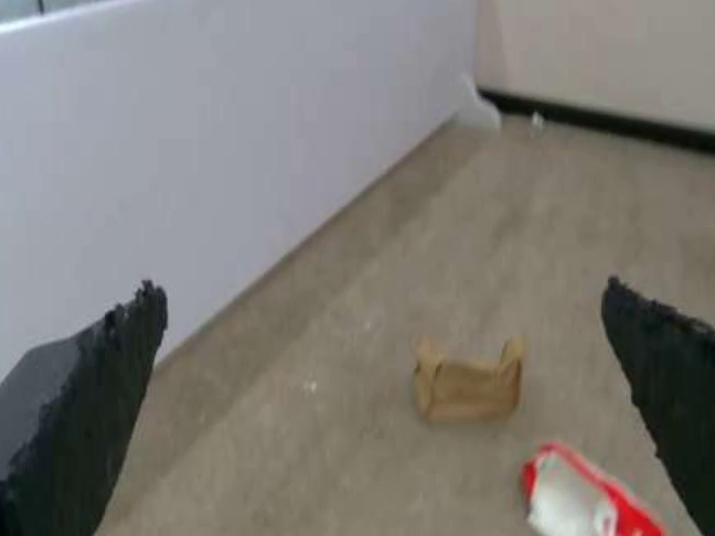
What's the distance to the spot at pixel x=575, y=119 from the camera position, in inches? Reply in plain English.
Looking through the camera, the spot at pixel x=575, y=119 is about 63.0 inches away.

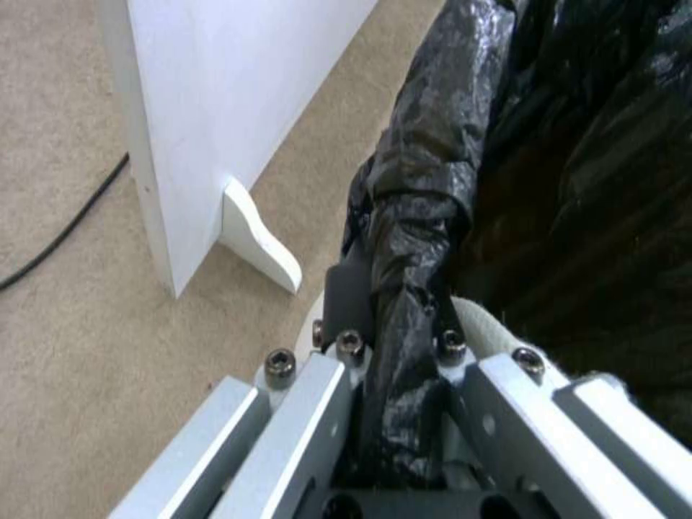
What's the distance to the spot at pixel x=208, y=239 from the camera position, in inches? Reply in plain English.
Looking through the camera, the spot at pixel x=208, y=239 is about 19.8 inches away.

